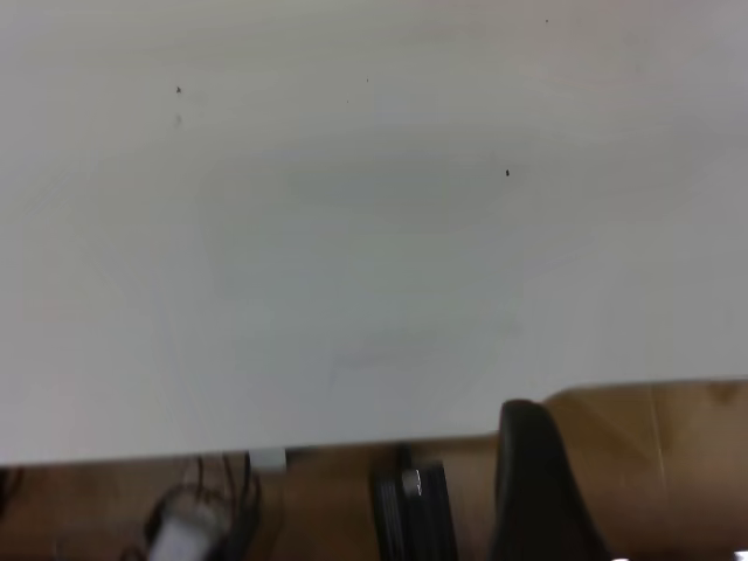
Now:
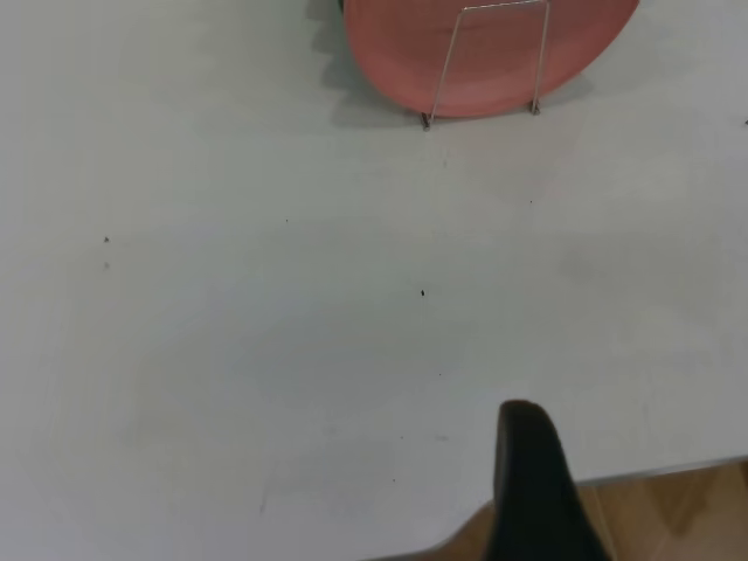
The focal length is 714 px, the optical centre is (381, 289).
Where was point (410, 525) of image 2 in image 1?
[483, 416]
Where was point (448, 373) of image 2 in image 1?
[533, 266]
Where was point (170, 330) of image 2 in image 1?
[248, 201]
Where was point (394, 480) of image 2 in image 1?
[469, 371]
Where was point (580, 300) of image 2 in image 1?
[687, 194]
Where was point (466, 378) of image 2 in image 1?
[553, 272]
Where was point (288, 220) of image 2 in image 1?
[372, 85]
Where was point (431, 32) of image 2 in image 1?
out of view
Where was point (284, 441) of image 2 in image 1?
[361, 323]
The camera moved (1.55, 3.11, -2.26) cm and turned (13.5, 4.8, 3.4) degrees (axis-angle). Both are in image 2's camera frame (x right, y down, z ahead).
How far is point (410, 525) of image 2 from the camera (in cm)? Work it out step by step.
Same point in image 1: (483, 416)
Lens distortion: small
With the camera's turn undone = (483, 416) rotated by (-13.5, -4.8, -3.4) degrees = (440, 593)
Shift in y = 593 - 525 = 68 px
Pixels from centre = 593 - 289 = 304 px
Depth = (focal length × move down - pixels from centre × move ahead) / shift = (714 × 3.11 - 304 × (-2.26)) / 68 = (2220.54 - (-687.04)) / 68 = 2907.58 / 68 = 42.8 cm
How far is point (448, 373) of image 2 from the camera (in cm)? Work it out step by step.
Same point in image 1: (533, 266)
Lens distortion: small
With the camera's turn undone = (533, 266) rotated by (-13.5, -4.8, -3.4) degrees = (477, 428)
Shift in y = 428 - 373 = 55 px
Pixels from centre = 428 - 289 = 139 px
Depth = (focal length × move down - pixels from centre × move ahead) / shift = (714 × 3.11 - 139 × (-2.26)) / 55 = (2220.54 - (-314.14)) / 55 = 2534.68 / 55 = 46.1 cm
